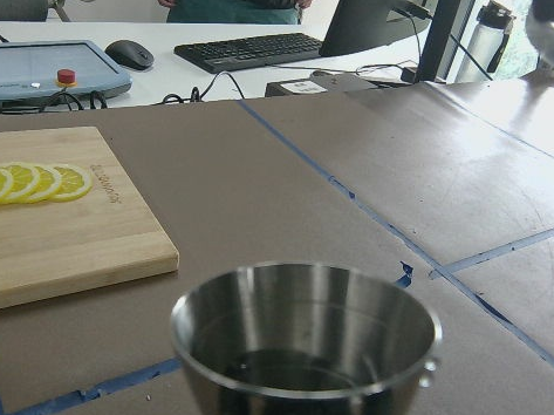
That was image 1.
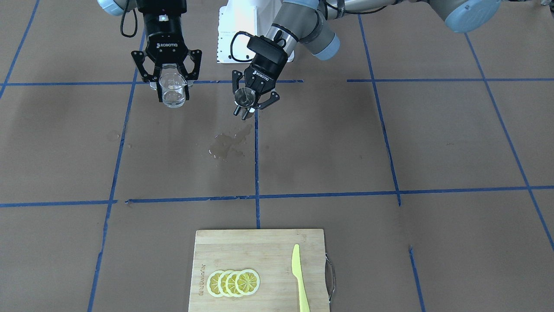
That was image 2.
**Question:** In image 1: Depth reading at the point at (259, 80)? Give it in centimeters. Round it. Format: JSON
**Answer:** {"value_cm": 116}

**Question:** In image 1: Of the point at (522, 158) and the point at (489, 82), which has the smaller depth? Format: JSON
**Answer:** {"value": "point at (522, 158)"}

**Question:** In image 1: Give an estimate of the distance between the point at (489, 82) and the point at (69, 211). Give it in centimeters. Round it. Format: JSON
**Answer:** {"value_cm": 93}

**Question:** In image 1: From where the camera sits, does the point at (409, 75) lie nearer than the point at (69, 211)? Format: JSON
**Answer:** {"value": false}

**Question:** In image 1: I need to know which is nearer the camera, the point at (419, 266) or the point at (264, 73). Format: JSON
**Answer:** {"value": "point at (419, 266)"}

